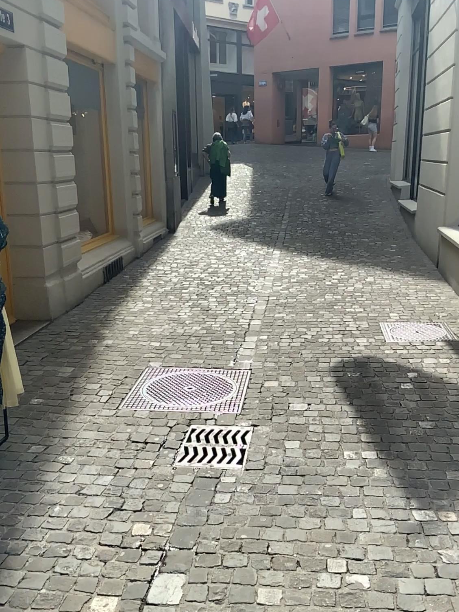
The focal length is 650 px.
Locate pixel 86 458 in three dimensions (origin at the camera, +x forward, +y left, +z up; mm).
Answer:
(3529, 777, -825)

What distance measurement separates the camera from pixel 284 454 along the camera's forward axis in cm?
352

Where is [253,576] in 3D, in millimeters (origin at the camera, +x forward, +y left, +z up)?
(2464, -94, -1041)

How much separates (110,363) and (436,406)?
7.69ft

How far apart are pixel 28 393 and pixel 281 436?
1.78m

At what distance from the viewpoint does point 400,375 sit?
15.3 ft

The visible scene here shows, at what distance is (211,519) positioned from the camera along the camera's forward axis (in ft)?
9.50

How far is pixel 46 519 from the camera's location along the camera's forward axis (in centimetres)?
290

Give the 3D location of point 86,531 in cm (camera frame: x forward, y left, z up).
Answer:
(280, 62, -97)

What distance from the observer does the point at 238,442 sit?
370cm

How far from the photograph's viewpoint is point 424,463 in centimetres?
334

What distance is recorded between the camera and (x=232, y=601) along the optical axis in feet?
7.63

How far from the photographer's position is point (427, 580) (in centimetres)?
240

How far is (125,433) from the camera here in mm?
3828
